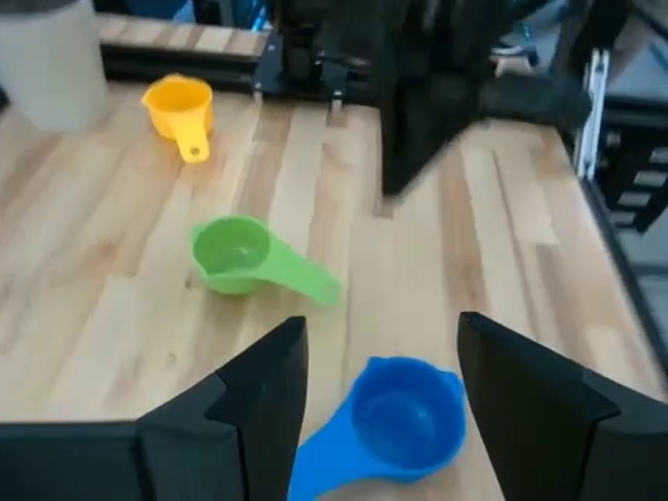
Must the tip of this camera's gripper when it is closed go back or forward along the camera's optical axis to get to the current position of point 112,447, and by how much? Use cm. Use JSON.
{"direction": "back", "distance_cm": 7.4}

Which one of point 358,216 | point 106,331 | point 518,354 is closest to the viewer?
point 518,354

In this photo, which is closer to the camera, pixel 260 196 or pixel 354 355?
pixel 354 355

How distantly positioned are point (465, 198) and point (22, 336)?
1.487 ft

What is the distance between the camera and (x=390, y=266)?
17.52 inches

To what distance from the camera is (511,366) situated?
0.078m

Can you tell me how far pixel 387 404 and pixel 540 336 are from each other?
0.163 meters

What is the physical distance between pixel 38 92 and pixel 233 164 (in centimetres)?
22.3

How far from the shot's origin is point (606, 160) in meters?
0.656

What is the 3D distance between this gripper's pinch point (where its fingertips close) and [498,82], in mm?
175

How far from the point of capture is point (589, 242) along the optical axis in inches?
19.06

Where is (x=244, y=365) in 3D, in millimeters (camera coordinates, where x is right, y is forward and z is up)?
(-15, 77, -20)

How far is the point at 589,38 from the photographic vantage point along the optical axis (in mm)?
548

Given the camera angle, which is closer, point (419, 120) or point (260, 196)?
point (419, 120)

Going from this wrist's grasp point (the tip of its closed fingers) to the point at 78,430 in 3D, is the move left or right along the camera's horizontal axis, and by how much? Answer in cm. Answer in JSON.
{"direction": "left", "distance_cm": 3.2}

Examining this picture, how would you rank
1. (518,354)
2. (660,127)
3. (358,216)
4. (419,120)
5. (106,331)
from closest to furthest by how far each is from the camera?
(518,354) < (419,120) < (106,331) < (358,216) < (660,127)

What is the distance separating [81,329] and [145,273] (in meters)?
0.071

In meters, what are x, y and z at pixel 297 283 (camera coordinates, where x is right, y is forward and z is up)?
(-0.031, 0.379, -0.028)

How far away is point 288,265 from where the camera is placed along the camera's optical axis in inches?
15.24

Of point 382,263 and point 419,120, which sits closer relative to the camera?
point 419,120

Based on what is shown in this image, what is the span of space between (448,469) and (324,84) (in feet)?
1.611

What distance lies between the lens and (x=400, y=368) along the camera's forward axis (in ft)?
1.071

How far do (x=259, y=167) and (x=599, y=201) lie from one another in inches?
15.92

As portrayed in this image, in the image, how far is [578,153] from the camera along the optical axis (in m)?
0.565

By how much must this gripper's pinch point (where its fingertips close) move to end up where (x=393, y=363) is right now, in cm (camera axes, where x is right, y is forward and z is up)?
(3.1, 21.6, -6.2)

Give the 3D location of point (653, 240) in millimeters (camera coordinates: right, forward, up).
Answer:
(1261, 1748, 41)

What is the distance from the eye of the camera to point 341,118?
607 millimetres
